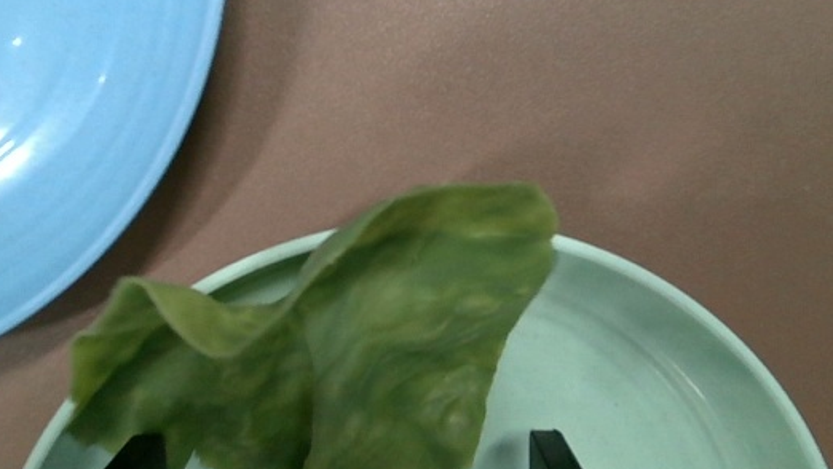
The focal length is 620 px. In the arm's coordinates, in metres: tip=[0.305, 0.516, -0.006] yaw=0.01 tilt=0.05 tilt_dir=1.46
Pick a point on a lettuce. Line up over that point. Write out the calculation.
Lettuce: at (339, 372)
Spot straight below the gripper: (349, 439)
Gap right in the image ≈ 0.000 m
Gap up in the image ≈ 0.029 m
Image right, in the arm's axes = (cos(yaw), sin(yaw)) = (cos(0.01), sin(0.01)) = (1.000, 0.010)
Image up, in the arm's axes = (-sin(yaw), cos(yaw)) = (-0.010, 1.000)
Move = gap right · image right + gap up · image up = 0.000 · (1.000, 0.010) + 0.029 · (-0.010, 1.000) = (0.000, 0.029) m
New position = tip + move = (0.305, 0.516) + (0.000, 0.029) = (0.305, 0.545) m
Distance to move = √(0.000² + 0.029²) = 0.029 m
Already lined up (within 0.02 m)? 0.029 ≥ 0.02, so no
